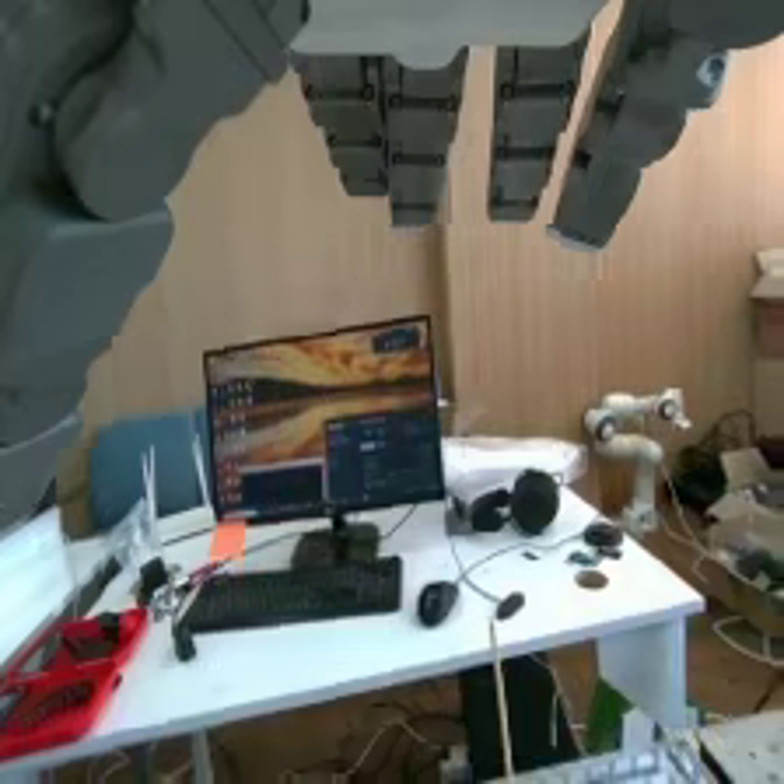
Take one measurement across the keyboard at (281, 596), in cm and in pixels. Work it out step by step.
Real size ≈ 42.4 cm
Opposite edges: (192, 606), (401, 584)
Size in the image = sqrt((401 - 192)^2 + (606 - 584)^2) = 210 px
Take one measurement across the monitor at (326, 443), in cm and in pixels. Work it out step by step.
Real size ≈ 52.8 cm
Opposite edges: (210, 456), (439, 431)
Size in the image = sqrt((439 - 210)^2 + (456 - 431)^2) = 230 px
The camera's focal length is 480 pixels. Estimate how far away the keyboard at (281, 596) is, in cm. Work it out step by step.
Distance from the camera = focal length * real size / size in the image = 480 * 42.4 / 210 = 96.9 cm
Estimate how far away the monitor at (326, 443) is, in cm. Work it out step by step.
Distance from the camera = focal length * real size / size in the image = 480 * 52.8 / 230 = 110.2 cm
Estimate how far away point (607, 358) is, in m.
2.734
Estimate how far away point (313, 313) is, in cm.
265.4
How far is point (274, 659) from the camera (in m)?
0.810
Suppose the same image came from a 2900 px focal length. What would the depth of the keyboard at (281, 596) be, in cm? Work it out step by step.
Distance from the camera = focal length * real size / size in the image = 2900 * 42.4 / 210 = 585.5 cm
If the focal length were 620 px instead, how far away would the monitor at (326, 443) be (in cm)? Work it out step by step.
Distance from the camera = focal length * real size / size in the image = 620 * 52.8 / 230 = 142.3 cm
